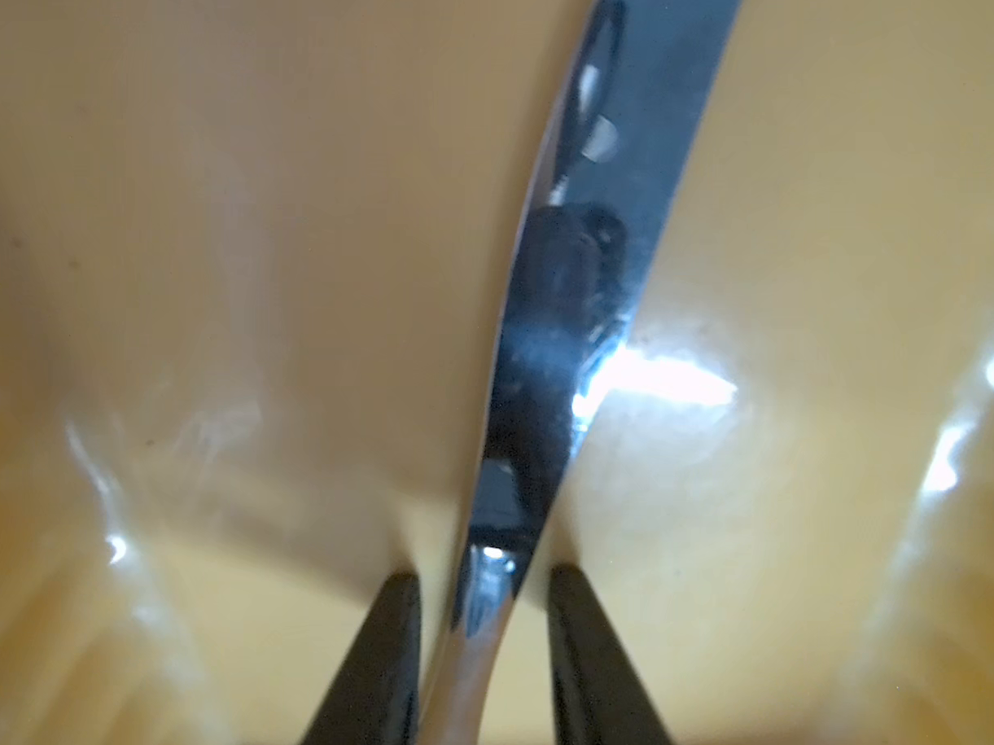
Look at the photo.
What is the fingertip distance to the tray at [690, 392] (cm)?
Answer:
Estimated at 5.1 centimetres.
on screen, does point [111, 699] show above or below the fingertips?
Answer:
Point [111, 699] appears below the fingertips in the image.
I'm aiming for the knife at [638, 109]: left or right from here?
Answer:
Confirmed: right.
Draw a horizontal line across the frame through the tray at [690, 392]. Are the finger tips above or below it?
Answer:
The finger tips appear below the tray at [690, 392] in the frame.
